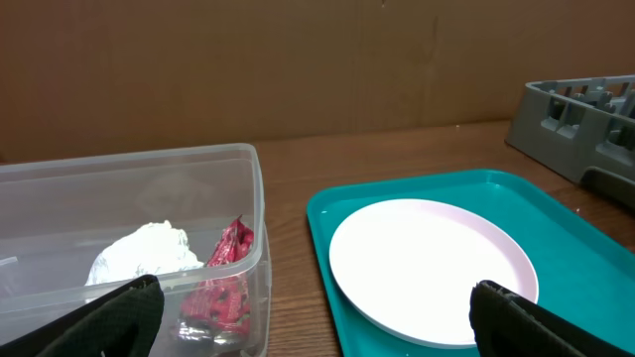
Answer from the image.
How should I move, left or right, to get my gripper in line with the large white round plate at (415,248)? right
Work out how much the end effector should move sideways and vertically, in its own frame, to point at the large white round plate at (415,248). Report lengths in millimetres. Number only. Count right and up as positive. [103, -143]
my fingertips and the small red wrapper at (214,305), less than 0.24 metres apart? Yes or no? Yes.
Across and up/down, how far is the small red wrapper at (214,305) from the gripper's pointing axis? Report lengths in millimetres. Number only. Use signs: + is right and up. [-65, -90]
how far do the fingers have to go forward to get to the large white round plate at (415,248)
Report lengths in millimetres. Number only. 203
